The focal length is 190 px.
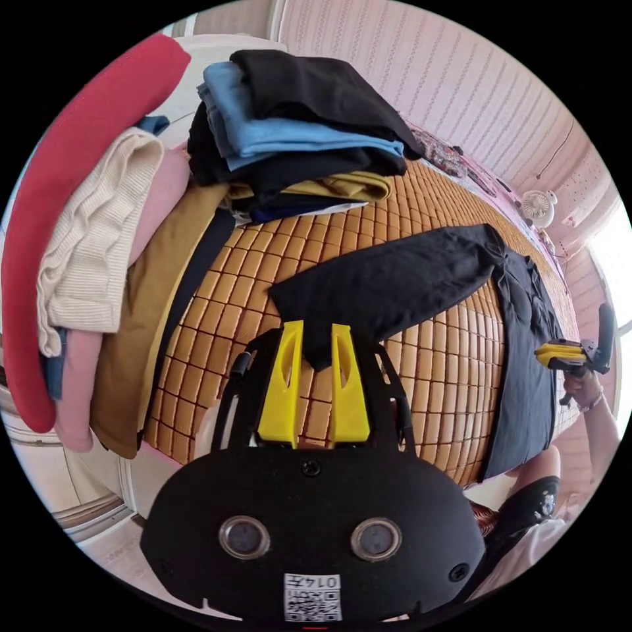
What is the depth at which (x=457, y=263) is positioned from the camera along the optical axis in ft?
0.982

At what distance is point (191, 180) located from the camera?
0.157m

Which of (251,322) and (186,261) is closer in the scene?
(186,261)

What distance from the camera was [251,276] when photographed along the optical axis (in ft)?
0.804

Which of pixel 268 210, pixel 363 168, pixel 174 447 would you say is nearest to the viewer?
pixel 174 447

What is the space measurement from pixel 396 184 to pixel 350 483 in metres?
0.552

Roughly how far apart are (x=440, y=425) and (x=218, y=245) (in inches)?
15.83

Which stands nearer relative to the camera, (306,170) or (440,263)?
(306,170)

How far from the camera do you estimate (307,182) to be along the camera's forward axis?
225 millimetres

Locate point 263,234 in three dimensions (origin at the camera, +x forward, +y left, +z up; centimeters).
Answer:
(27.0, 8.7, 14.0)

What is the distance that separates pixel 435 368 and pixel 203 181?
38.0cm

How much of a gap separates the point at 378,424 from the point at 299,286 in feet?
0.682

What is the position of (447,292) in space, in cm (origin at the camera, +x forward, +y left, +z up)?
(27.0, -22.1, 5.1)

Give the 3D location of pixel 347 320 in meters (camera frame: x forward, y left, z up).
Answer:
(0.236, -0.038, 0.003)

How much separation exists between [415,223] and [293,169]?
0.279 m

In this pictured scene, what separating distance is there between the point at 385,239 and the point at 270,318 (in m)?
0.237

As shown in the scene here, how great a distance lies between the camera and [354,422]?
6.4 cm

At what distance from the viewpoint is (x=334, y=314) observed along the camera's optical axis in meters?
0.236

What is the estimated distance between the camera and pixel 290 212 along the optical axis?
0.867 feet

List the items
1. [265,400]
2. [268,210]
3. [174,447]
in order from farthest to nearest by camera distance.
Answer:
[268,210] → [174,447] → [265,400]

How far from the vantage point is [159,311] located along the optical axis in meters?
0.155

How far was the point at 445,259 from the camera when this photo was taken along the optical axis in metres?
0.297

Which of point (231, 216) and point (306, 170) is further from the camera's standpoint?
point (231, 216)
